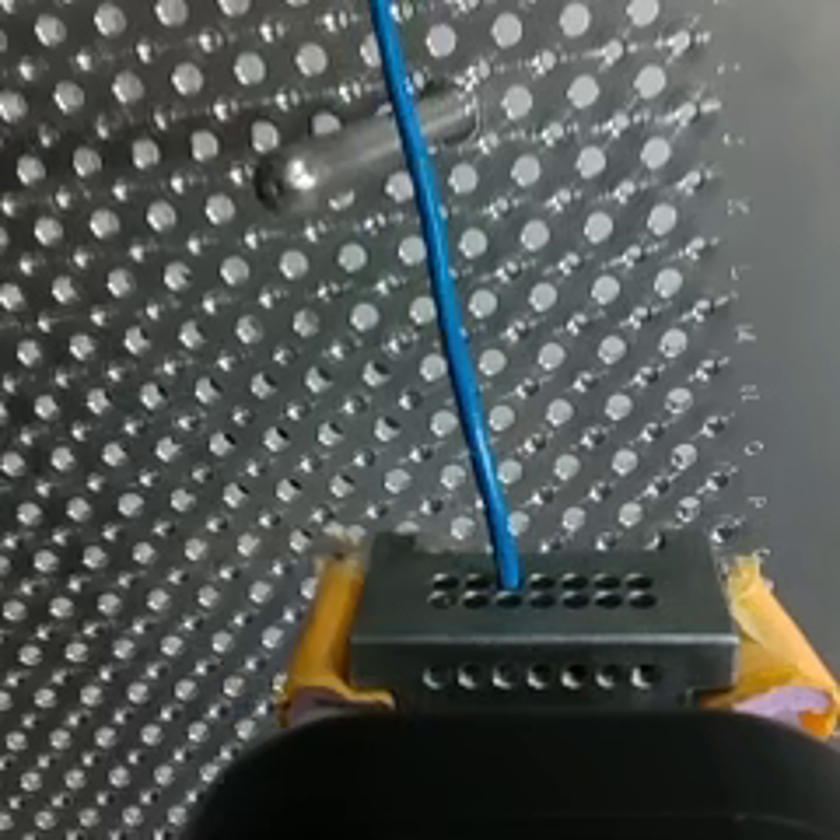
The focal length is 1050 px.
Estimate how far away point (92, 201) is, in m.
0.34
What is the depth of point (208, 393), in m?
0.37
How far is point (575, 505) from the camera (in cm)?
36.4
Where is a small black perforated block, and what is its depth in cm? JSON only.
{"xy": [614, 638], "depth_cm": 10.9}
